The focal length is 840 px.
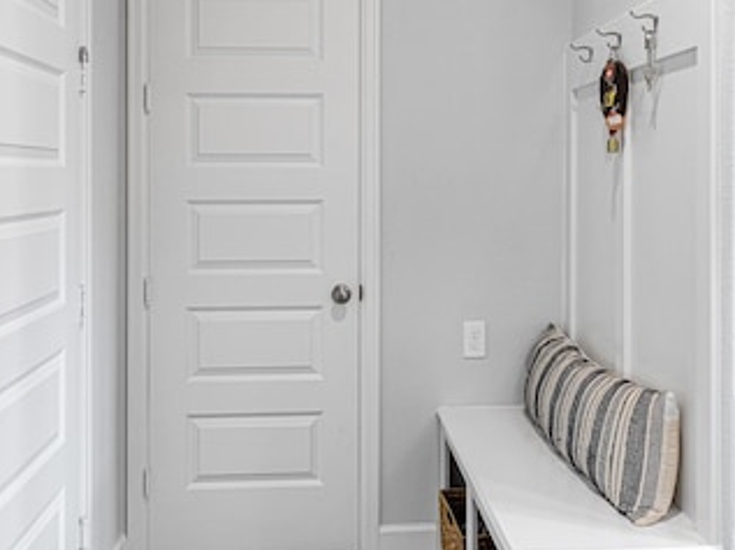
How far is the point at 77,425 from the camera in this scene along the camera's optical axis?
2255 millimetres

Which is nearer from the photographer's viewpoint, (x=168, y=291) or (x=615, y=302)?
(x=615, y=302)

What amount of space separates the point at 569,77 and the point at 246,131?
1046mm

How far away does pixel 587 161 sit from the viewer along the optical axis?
2490 mm

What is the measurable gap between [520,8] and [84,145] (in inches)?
55.7

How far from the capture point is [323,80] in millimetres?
2637

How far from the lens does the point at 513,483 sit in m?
2.14

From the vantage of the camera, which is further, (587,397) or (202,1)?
(202,1)

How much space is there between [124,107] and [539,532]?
1715 millimetres

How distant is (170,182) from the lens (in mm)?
2653

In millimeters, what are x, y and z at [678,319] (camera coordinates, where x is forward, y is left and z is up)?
(1894, -694, -95)

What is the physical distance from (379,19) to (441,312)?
0.96 metres

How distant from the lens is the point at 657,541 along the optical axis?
1798 mm

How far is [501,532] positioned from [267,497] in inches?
44.1

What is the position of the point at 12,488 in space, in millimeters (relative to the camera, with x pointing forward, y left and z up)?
(1811, 730, -433)

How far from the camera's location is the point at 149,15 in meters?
2.58

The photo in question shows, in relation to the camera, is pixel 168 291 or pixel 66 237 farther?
pixel 168 291

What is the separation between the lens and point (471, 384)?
2780mm

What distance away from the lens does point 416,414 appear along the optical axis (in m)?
2.79

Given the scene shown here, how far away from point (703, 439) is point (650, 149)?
681mm

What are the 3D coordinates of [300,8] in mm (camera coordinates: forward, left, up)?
(2610, 213, 847)
